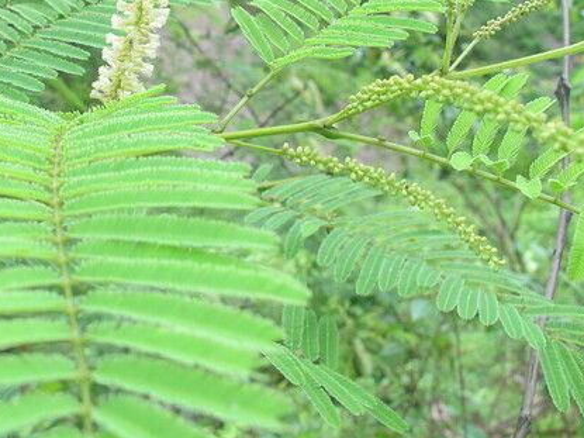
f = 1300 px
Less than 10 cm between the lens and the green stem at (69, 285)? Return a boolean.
false
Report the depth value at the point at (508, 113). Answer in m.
0.262 m
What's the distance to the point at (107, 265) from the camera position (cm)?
21.1 cm
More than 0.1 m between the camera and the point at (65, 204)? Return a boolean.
true
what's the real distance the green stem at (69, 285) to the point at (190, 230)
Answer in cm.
2.4 cm
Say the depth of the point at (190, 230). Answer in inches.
8.6 in
